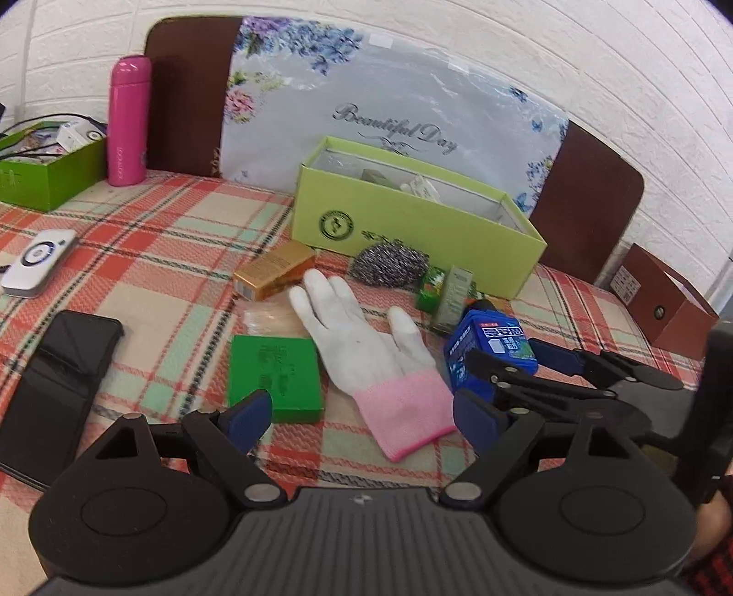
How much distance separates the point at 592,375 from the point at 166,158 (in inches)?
22.43

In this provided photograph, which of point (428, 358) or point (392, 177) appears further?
point (392, 177)

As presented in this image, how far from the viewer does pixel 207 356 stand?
0.22 meters

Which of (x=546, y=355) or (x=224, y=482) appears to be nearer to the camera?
(x=224, y=482)

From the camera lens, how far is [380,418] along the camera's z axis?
0.21 metres

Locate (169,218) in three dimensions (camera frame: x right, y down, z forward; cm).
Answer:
(-21.0, -10.0, 32.1)

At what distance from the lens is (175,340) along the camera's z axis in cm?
21.8

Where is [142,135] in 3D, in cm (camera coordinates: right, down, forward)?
(-29.9, -23.9, 34.7)

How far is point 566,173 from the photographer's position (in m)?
0.41

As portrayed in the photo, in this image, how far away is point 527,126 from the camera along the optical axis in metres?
0.37

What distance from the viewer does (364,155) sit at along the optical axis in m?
0.41

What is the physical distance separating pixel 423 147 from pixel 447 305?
243 mm

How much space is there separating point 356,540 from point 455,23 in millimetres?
498

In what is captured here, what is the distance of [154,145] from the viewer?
0.40 meters

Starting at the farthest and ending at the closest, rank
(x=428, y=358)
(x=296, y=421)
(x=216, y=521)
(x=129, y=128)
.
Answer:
(x=129, y=128)
(x=428, y=358)
(x=296, y=421)
(x=216, y=521)

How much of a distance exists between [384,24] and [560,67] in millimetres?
252

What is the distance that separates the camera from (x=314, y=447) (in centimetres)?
19.2
